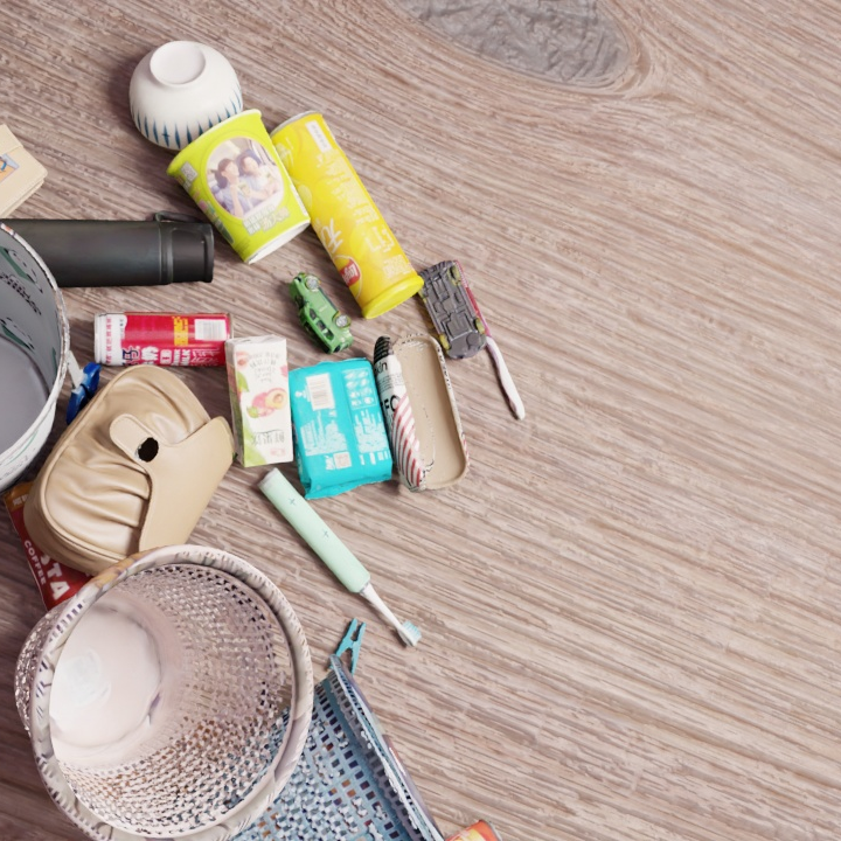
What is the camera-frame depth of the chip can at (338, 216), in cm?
110.8
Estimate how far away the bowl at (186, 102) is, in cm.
109.1
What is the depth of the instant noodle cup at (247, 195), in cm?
107.8
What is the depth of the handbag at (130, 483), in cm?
97.5
